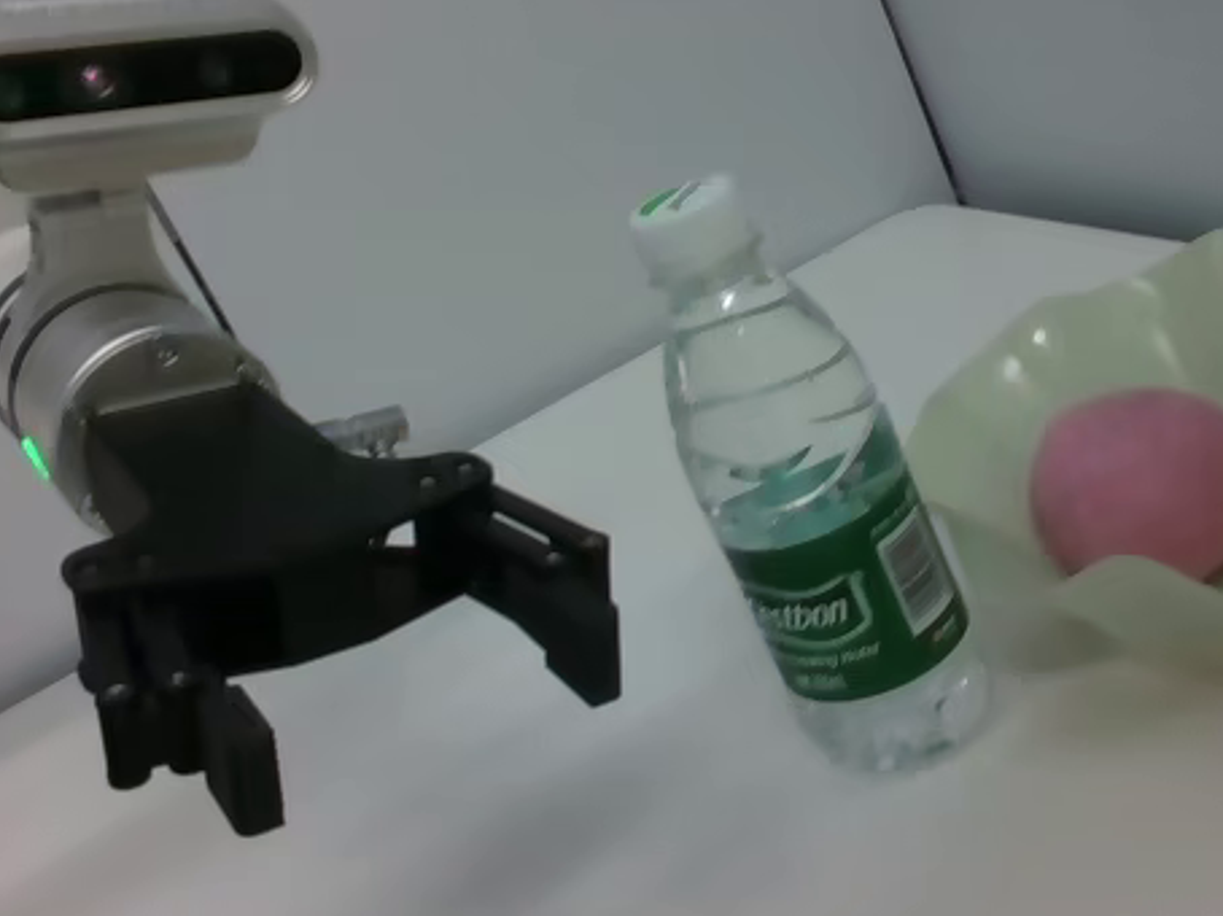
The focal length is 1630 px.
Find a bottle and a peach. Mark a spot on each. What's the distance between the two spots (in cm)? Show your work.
Bottle: at (817, 499), depth: about 44.5 cm
Peach: at (1140, 486), depth: about 47.0 cm
Offset in the image plane: about 9.5 cm
Depth offset = 47.0 - 44.5 = 2.5 cm
Distance = sqrt(offset in the image plane^2 + depth offset^2) = sqrt(9.5^2 + 2.5^2) = 9.8 cm
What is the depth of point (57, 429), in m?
0.394
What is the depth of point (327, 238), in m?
0.835
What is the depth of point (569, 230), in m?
0.881
